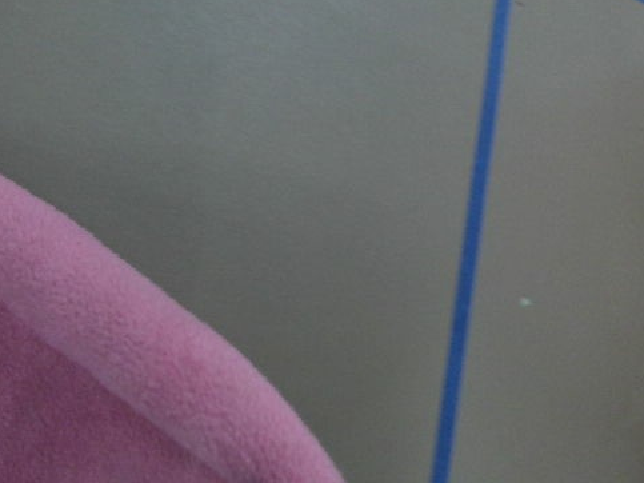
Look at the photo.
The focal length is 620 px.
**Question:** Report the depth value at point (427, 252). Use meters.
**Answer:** 0.309 m.

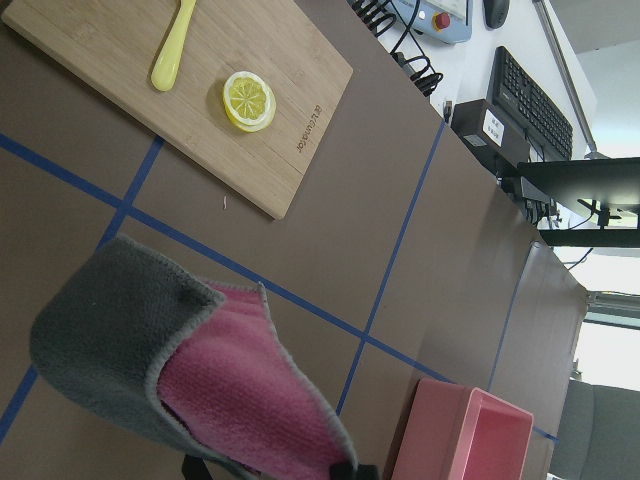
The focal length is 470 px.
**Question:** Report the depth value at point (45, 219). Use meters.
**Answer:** 0.413 m.

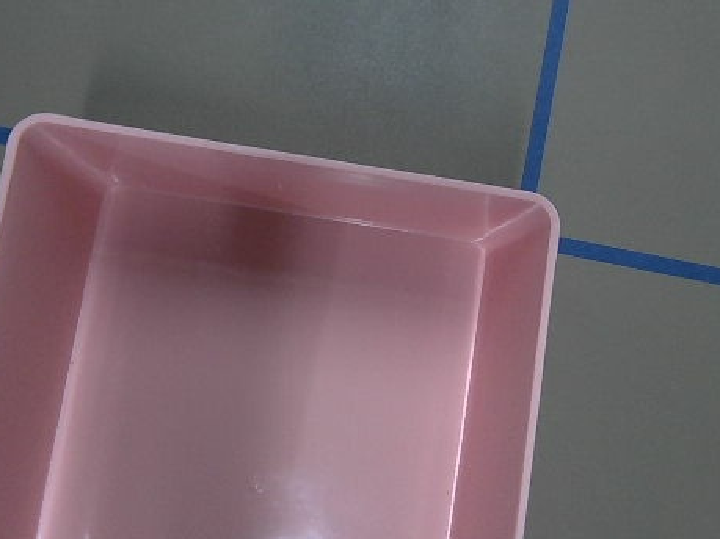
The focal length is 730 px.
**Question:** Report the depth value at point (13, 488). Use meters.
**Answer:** 0.363 m.

